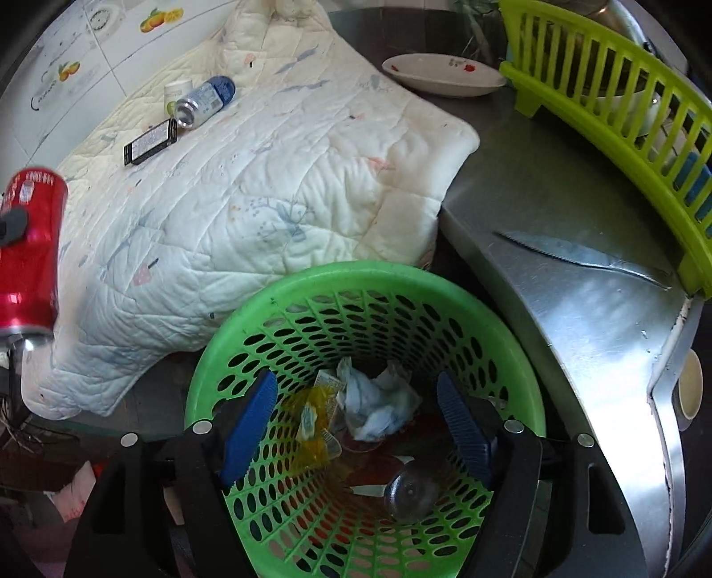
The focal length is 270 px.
Depth check: which is nearer the camera, the spot at (583, 357) or the spot at (346, 71)?
=> spot at (583, 357)
What's the depth to the spot at (426, 178), in meters? Digits only.
=> 0.185
In this picture, how far from the camera is the spot at (503, 232), in meters? Digits only.
=> 0.174
Is it the spot at (517, 166) or the spot at (509, 115) that's farther from the camera?
=> spot at (509, 115)
Is the spot at (218, 155) less than 0.11m from the camera?
=> no
